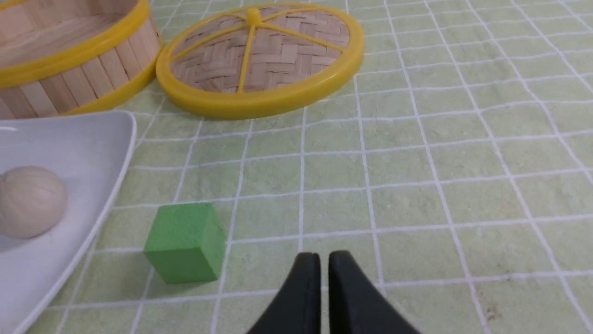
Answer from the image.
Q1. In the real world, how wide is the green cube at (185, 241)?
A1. around 5.1 centimetres

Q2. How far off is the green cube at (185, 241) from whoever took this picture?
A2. around 24.3 centimetres

